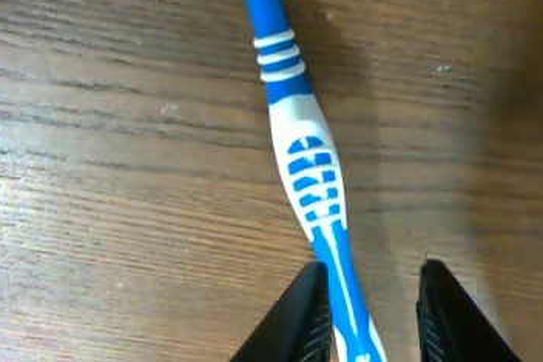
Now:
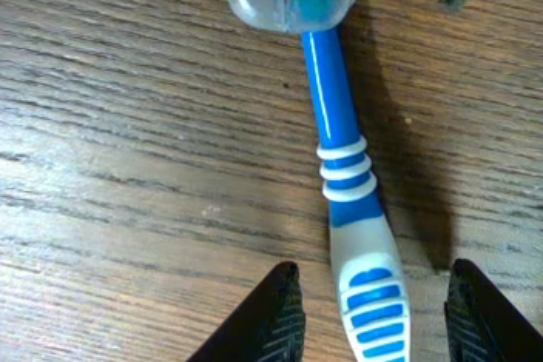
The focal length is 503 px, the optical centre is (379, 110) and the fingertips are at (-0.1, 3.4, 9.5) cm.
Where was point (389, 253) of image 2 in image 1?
[320, 125]
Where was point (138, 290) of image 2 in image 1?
[111, 189]
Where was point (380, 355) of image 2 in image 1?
[320, 217]
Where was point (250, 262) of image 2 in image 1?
[208, 155]
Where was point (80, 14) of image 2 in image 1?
out of view
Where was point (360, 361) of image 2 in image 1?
[303, 224]
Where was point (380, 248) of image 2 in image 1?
[312, 120]
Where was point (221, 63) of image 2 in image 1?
out of view
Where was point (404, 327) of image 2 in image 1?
[339, 191]
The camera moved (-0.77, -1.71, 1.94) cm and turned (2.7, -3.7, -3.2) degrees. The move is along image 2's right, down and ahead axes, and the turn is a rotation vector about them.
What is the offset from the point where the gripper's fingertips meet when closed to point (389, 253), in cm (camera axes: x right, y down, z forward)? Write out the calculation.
In image 1: (320, 125)
Lens distortion: small
With the camera's turn undone = (320, 125) rotated by (-2.7, 3.7, 3.2) degrees = (351, 146)
Parallax in y = 146 - 253 = -107 px
Pixels from centre = 146 - 110 = 36 px
Depth = (focal length * move down - pixels from centre * move ahead) / parallax = (503 * (-1.71) - 36 * 1.94) / (-107) = (-860.13 - 69.84) / (-107) = -929.97 / (-107) = 8.7 cm
Right of the camera = (x - centre x) * depth / focal length = (389 - 379) * 8.7 / 503 = 0.2 cm
Down from the camera = (y - centre y) * depth / focal length = (253 - 110) * 8.7 / 503 = 2.5 cm
From the fingertips = (right, down, depth) - fingertips = (0.2, 2.5, 8.7) - (-0.1, 3.4, 9.5) = (0.3, -0.9, -0.8) cm
Between the fingers? maybe
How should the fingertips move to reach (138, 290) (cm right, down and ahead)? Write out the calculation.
In image 1: (111, 189)
Lens distortion: small
With the camera's turn undone = (111, 189) rotated by (-2.7, 3.7, 3.2) degrees = (145, 197)
Parallax in y = 197 - 290 = -93 px
Pixels from centre = 197 - 110 = 87 px
Depth = (focal length * move down - pixels from centre * move ahead) / parallax = (503 * (-1.71) - 87 * 1.94) / (-93) = (-860.13 - 168.78) / (-93) = -1028.91 / (-93) = 11.1 cm
Right of the camera = (x - centre x) * depth / focal length = (138 - 379) * 11.1 / 503 = -5.3 cm
Down from the camera = (y - centre y) * depth / focal length = (290 - 110) * 11.1 / 503 = 4.0 cm
From the fingertips = (right, down, depth) - fingertips = (-5.3, 4.0, 11.1) - (-0.1, 3.4, 9.5) = (-5.2, 0.6, 1.6) cm
Between the fingers? no
